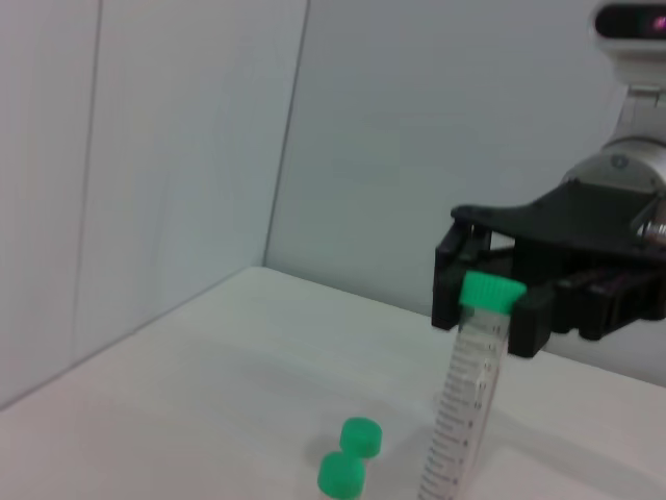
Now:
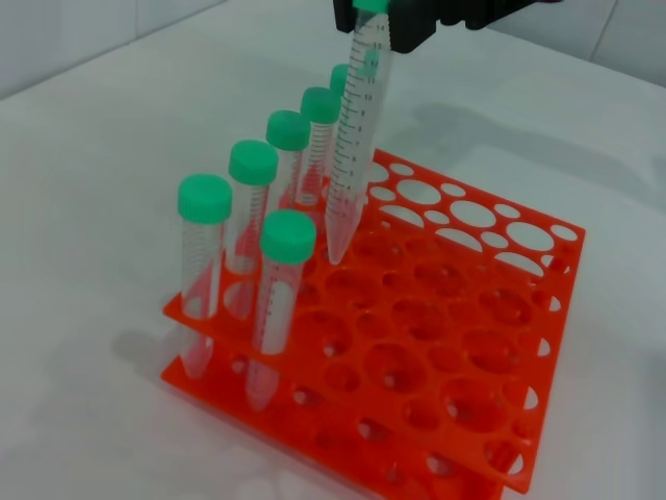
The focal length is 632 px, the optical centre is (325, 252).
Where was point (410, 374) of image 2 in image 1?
out of view
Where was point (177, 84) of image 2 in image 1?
[114, 428]
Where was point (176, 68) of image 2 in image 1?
[114, 404]
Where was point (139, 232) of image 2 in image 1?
out of view
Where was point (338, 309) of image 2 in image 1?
out of view
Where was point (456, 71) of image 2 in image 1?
[419, 374]
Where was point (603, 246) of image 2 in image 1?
out of view
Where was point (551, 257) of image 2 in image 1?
out of view
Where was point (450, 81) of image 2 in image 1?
[416, 388]
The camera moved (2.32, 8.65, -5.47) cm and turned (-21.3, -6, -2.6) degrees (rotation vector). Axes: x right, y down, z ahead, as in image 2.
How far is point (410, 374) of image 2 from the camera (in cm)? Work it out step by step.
In image 1: out of view, so can't triangulate
Depth by eye ≈ 29.2 cm
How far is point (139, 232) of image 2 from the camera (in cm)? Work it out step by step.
In image 1: out of view, so can't triangulate
Depth by eye ≈ 39.1 cm
